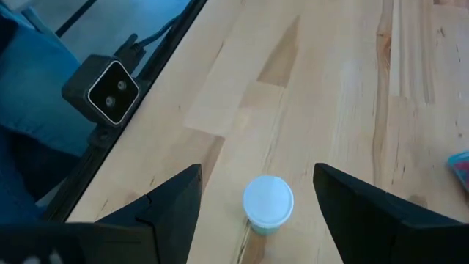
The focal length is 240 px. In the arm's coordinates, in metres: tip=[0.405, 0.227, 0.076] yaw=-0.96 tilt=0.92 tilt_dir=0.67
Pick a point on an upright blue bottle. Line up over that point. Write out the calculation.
Upright blue bottle: at (267, 203)
Going straight down, the gripper lands at: (262, 187)
Gap right in the image ~ 0.003 m
Gap up in the image ~ -0.008 m
Image right, in the arm's axes = (cos(yaw), sin(yaw)) = (cos(-0.96), sin(-0.96)) = (0.574, -0.819)
Image up, in the arm's axes = (-sin(yaw), cos(yaw)) = (0.819, 0.574)
Move = gap right * image right + gap up * image up = 0.003 * (0.574, -0.819) + (-0.008) * (0.819, 0.574) = (-0.005, -0.007) m
Goal = tip + move = (0.405, 0.227) + (-0.005, -0.007) = (0.400, 0.220) m
Length of the move = sqrt((-0.005)**2 + (-0.007)**2) = 0.009 m
Already lined up (within 0.02 m)? 0.009 < 0.02, so yes
